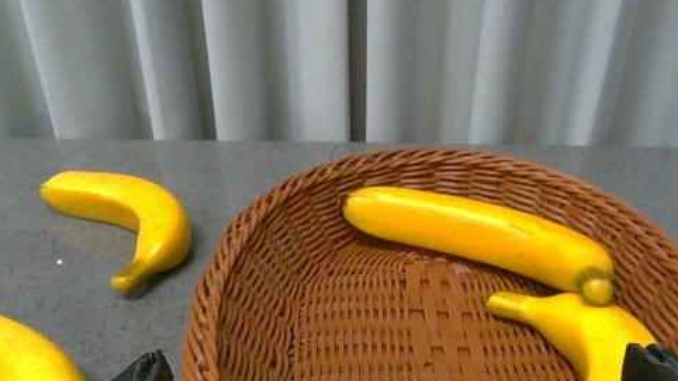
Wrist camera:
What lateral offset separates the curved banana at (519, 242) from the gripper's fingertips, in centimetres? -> Right: 10.8 centimetres
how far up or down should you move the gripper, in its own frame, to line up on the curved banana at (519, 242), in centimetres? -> Down: 11.1 centimetres
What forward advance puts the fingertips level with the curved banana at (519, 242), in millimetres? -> 228 millimetres
